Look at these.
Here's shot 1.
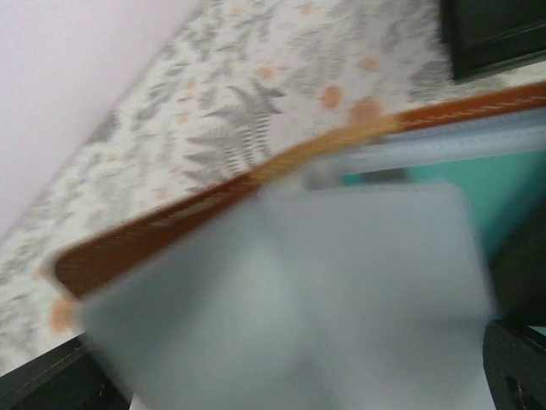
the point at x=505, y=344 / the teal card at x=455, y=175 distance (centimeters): 4.0
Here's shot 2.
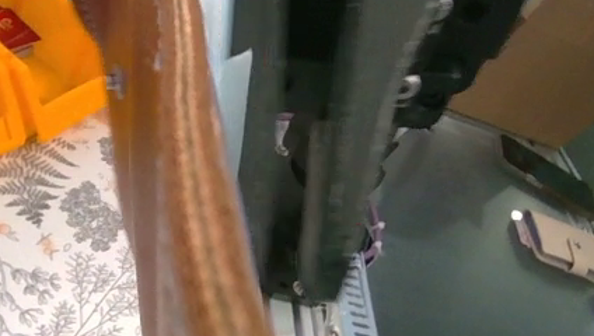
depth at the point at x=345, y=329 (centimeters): 55.7
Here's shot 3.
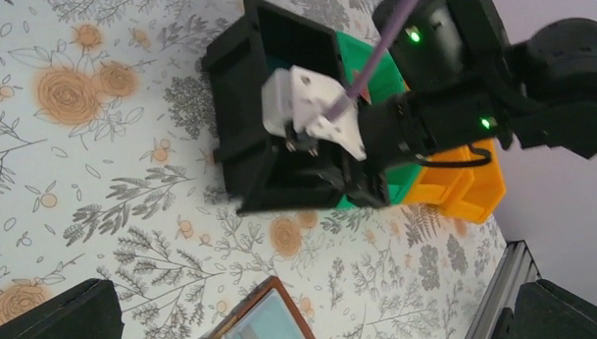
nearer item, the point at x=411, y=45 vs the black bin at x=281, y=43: point at x=411, y=45
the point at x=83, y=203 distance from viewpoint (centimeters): 29.3
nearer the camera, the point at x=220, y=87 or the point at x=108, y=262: point at x=108, y=262
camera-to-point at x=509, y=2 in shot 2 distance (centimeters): 15.5
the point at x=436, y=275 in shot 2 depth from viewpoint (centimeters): 67.9
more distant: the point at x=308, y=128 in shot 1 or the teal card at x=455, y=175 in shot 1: point at x=308, y=128 in shot 1
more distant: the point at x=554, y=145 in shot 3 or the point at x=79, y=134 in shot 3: point at x=79, y=134 in shot 3
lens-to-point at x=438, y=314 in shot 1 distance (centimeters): 9.2
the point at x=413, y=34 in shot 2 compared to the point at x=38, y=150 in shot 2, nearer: point at x=413, y=34 in shot 2
